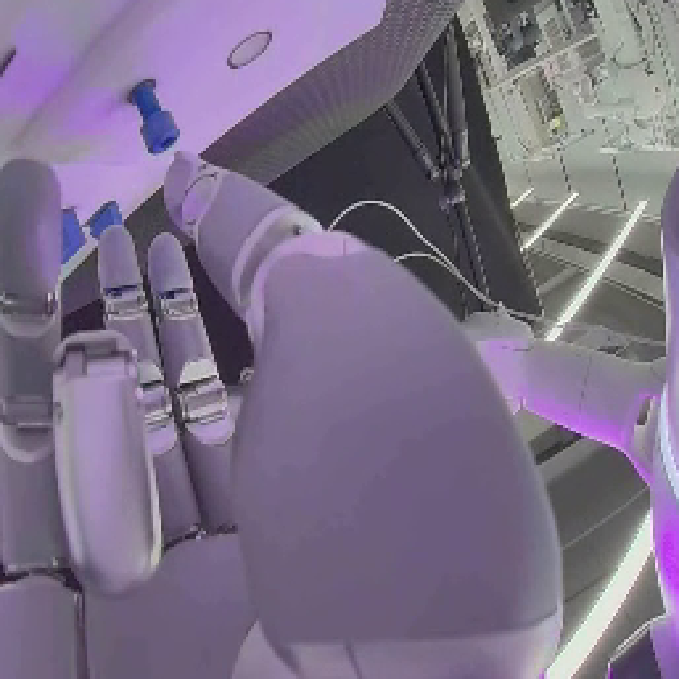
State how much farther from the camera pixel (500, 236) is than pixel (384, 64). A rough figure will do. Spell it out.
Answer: one hundred five centimetres
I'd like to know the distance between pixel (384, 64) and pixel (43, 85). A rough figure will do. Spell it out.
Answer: thirty-four centimetres
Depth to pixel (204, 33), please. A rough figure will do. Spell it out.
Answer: ten centimetres
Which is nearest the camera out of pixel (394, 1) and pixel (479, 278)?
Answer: pixel (394, 1)
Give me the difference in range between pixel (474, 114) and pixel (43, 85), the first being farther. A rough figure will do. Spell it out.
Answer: one hundred twenty centimetres
